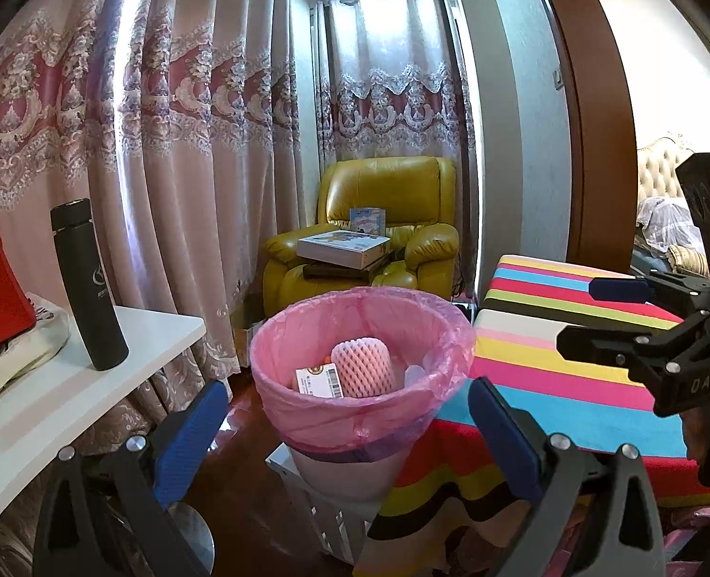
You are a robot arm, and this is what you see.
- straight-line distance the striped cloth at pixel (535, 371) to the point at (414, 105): 193.2 cm
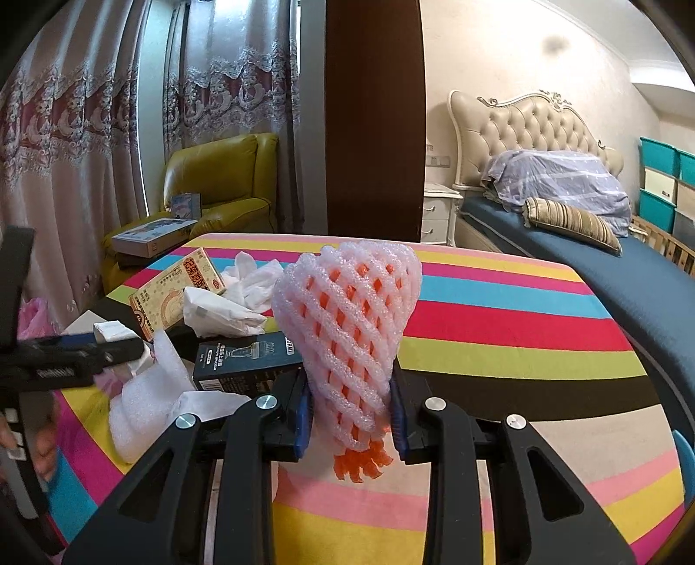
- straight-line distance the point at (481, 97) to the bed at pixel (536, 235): 124.7 cm
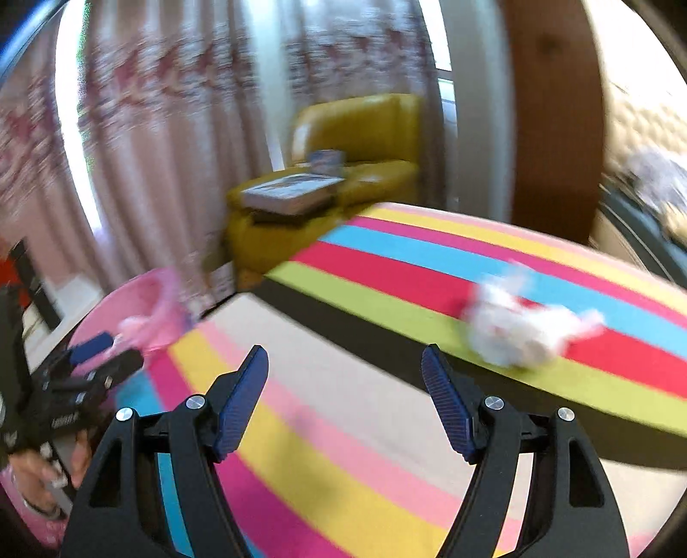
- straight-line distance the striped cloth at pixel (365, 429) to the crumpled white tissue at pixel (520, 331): 13.8 cm
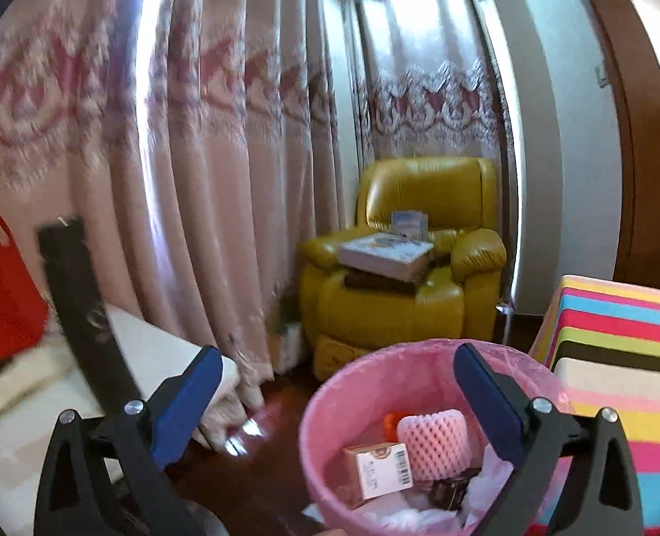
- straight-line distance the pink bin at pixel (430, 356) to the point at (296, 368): 116.8 cm
